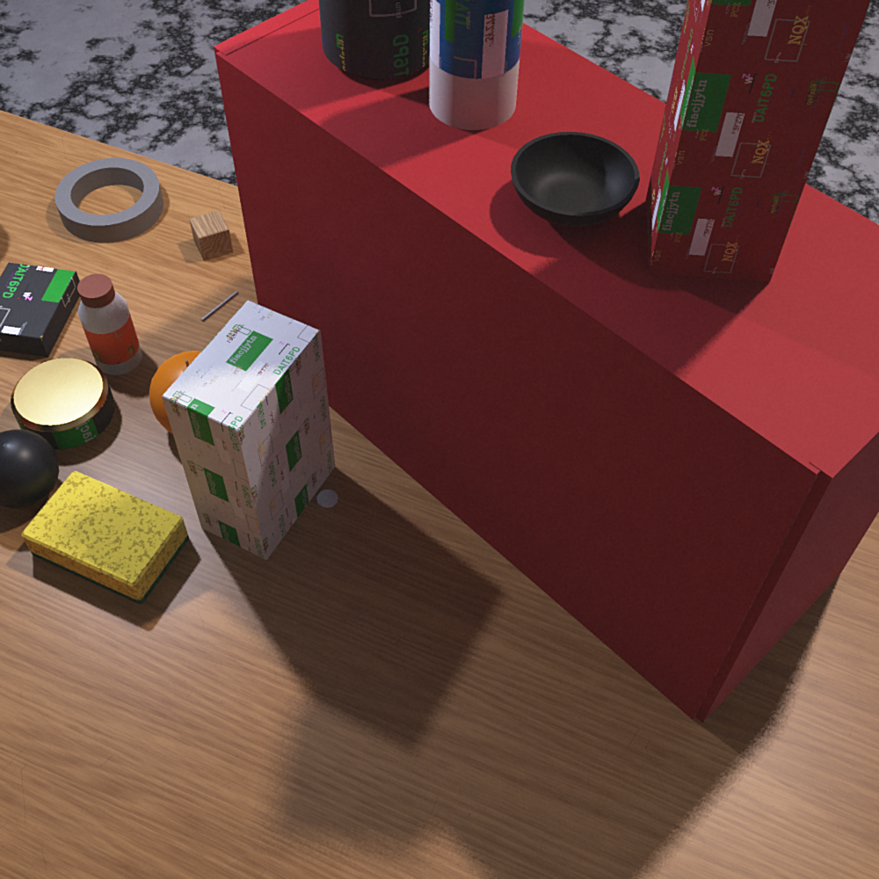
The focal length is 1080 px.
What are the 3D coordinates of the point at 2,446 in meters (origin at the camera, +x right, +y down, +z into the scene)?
(-0.358, 0.005, 0.886)

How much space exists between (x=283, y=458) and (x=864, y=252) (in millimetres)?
445

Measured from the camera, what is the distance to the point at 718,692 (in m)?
0.78

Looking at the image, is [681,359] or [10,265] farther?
[10,265]

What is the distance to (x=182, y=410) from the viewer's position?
0.78 metres

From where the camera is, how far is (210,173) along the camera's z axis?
2177 millimetres

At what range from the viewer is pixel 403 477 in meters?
0.95

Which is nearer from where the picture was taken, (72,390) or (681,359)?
(681,359)

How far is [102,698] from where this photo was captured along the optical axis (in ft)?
2.71

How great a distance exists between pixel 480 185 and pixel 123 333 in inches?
17.01

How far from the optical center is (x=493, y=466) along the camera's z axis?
0.83m

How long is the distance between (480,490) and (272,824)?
29.4 cm

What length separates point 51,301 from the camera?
1038 millimetres

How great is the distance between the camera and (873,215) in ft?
6.98

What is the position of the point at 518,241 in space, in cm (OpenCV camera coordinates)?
(4.8, -12.2, 66.6)

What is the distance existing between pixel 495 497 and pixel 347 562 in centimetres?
14.1

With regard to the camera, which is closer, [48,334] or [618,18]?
[48,334]
